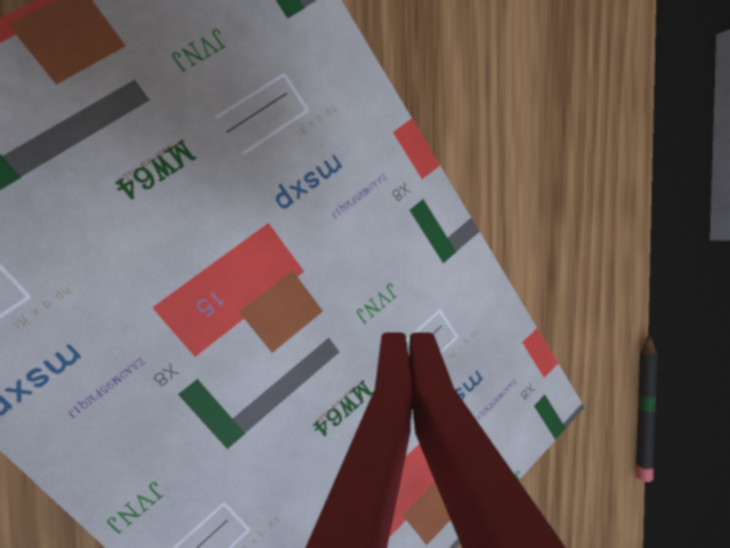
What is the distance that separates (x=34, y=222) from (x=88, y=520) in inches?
4.46

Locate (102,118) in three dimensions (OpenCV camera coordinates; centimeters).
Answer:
(-9.7, -5.7, 18.0)

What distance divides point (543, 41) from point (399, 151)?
103 millimetres

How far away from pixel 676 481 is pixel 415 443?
188.7cm

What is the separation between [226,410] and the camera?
0.203m

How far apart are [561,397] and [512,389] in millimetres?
35

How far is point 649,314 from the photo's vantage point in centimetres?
158.2

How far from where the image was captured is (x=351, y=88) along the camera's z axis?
0.216m

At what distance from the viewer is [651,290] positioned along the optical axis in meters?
1.580

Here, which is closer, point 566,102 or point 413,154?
point 413,154

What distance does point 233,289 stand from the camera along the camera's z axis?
0.201m

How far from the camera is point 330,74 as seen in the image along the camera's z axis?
0.695ft

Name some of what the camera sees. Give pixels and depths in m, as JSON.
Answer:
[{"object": "pen", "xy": [646, 411], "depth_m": 0.287}]

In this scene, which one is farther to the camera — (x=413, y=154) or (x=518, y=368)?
(x=518, y=368)

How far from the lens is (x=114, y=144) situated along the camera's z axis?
0.598ft

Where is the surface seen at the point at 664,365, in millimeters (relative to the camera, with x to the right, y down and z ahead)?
(994, 305, 1622)

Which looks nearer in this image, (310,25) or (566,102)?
(310,25)

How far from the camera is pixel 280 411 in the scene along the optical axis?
8.32 inches
